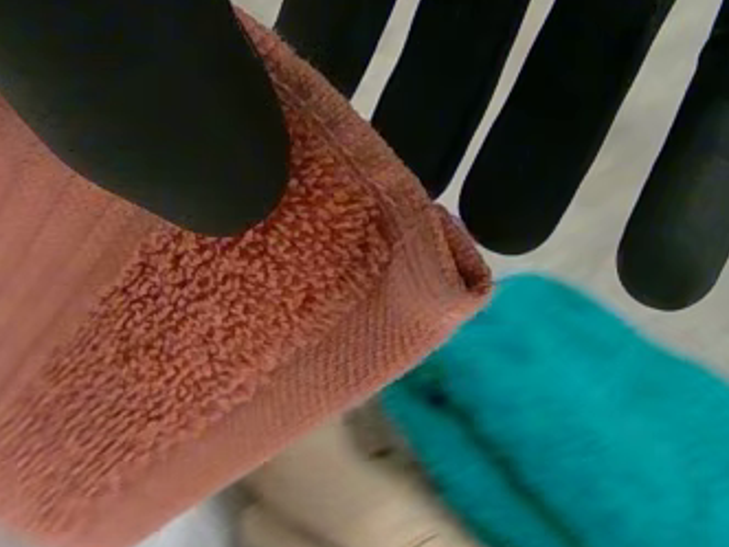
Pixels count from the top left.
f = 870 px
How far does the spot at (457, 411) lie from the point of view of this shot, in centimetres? 31.4 centimetres or so.
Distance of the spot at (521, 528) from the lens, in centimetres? 31.2 centimetres from the camera.
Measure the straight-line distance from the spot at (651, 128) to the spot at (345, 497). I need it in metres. Straight line: 0.411 metres.
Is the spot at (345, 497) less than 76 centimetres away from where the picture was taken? Yes
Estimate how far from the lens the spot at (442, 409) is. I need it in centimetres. About 31.6 centimetres.
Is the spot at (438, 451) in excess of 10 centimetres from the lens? Yes
